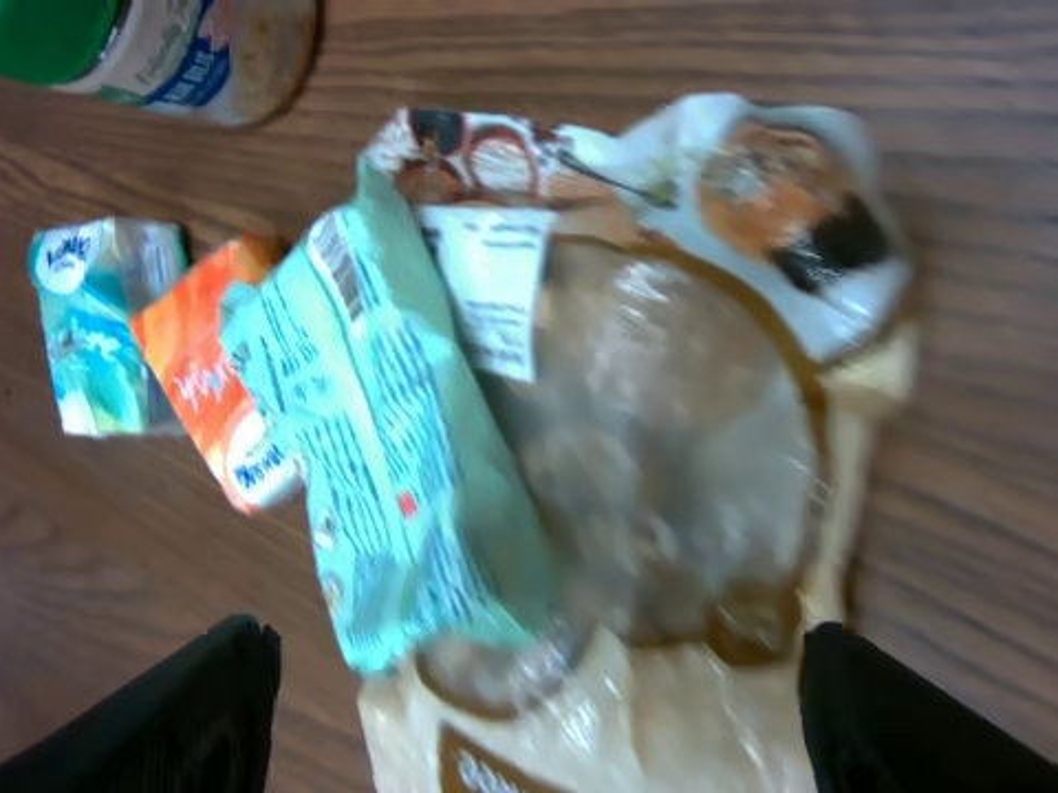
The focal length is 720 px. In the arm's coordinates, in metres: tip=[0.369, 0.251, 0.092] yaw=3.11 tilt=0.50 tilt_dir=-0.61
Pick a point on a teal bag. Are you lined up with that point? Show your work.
Teal bag: at (384, 441)
Going straight down, the gripper lands at: (685, 507)
Error right in the image ≈ -0.067 m
Error up in the image ≈ 0.012 m
Image right, in the arm's axes = (cos(yaw), sin(yaw)) = (cos(3.11), sin(3.11)) = (-1.000, 0.032)
Image up, in the arm's axes = (-sin(yaw), cos(yaw)) = (-0.032, -1.000)
Move = error right × image right + error up × image up = -0.067 × (-1.000, 0.032) + 0.012 × (-0.032, -1.000) = (0.067, -0.014) m
Target = tip + move = (0.369, 0.251) + (0.067, -0.014) = (0.436, 0.237) m
Length of the move = √(0.067² + (-0.014)²) = 0.068 m
Lined up (within 0.02 m)? 0.068 ≥ 0.02, so no
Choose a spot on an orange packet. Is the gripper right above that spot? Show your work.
Orange packet: at (217, 386)
Going straight down, the gripper lands at: (685, 507)
Error right in the image ≈ -0.148 m
Error up in the image ≈ 0.016 m
Image right, in the arm's axes = (cos(yaw), sin(yaw)) = (cos(3.11), sin(3.11)) = (-1.000, 0.032)
Image up, in the arm's axes = (-sin(yaw), cos(yaw)) = (-0.032, -1.000)
Move = error right × image right + error up × image up = -0.148 × (-1.000, 0.032) + 0.016 × (-0.032, -1.000) = (0.147, -0.021) m
Target = tip + move = (0.369, 0.251) + (0.147, -0.021) = (0.516, 0.230) m
Length of the move = √(0.147² + (-0.021)²) = 0.148 m
Lined up (within 0.02 m)? 0.148 ≥ 0.02, so no
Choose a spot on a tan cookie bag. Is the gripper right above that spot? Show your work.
Tan cookie bag: at (739, 441)
Going straight down, the gripper lands at: (685, 507)
Error right in the image ≈ 0.010 m
Error up in the image ≈ 0.016 m
Image right, in the arm's axes = (cos(yaw), sin(yaw)) = (cos(3.11), sin(3.11)) = (-1.000, 0.032)
Image up, in the arm's axes = (-sin(yaw), cos(yaw)) = (-0.032, -1.000)
Move = error right × image right + error up × image up = 0.010 × (-1.000, 0.032) + 0.016 × (-0.032, -1.000) = (-0.011, -0.016) m
Target = tip + move = (0.369, 0.251) + (-0.011, -0.016) = (0.358, 0.235) m
Length of the move = √((-0.011)² + (-0.016)²) = 0.019 m
Lined up (within 0.02 m)? 0.019 < 0.02, so yes
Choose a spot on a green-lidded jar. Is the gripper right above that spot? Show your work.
Green-lidded jar: at (98, 45)
Going straight down, the gripper lands at: (685, 507)
Error right in the image ≈ -0.136 m
Error up in the image ≈ 0.104 m
Image right, in the arm's axes = (cos(yaw), sin(yaw)) = (cos(3.11), sin(3.11)) = (-1.000, 0.032)
Image up, in the arm's axes = (-sin(yaw), cos(yaw)) = (-0.032, -1.000)
Move = error right × image right + error up × image up = -0.136 × (-1.000, 0.032) + 0.104 × (-0.032, -1.000) = (0.133, -0.108) m
Target = tip + move = (0.369, 0.251) + (0.133, -0.108) = (0.502, 0.143) m
Length of the move = √(0.133² + (-0.108)²) = 0.171 m
Lined up (within 0.02 m)? 0.171 ≥ 0.02, so no
